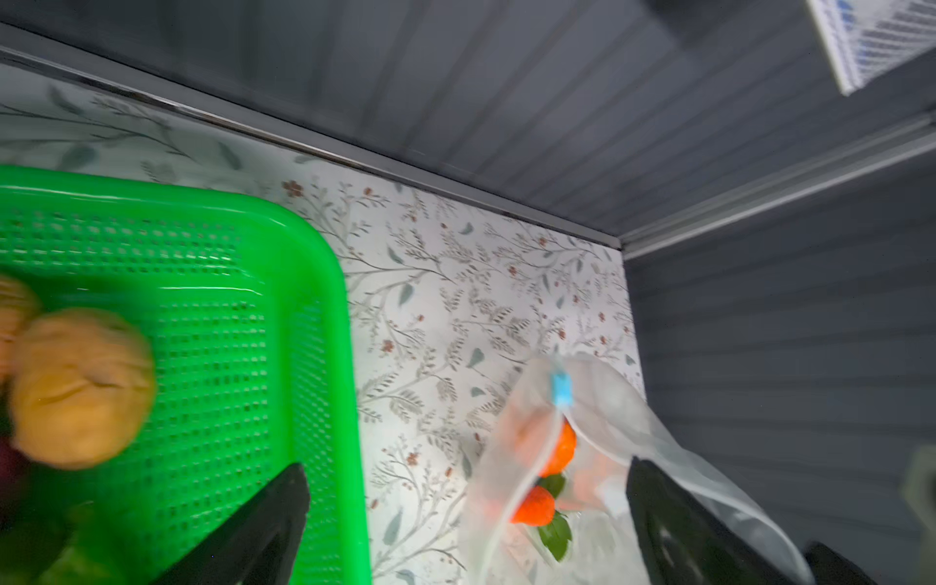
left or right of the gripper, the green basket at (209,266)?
Easy: left.

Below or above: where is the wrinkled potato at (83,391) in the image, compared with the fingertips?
The wrinkled potato at (83,391) appears above the fingertips in the image.

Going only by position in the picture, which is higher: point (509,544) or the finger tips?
The finger tips are higher in the picture.

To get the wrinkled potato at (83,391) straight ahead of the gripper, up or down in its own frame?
It's down in the gripper's frame.

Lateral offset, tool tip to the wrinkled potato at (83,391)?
Probably 21.5 centimeters to the left.

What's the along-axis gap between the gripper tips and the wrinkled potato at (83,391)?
Around 8.3 centimeters forward.

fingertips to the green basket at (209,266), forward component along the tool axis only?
Around 19.3 centimeters to go.

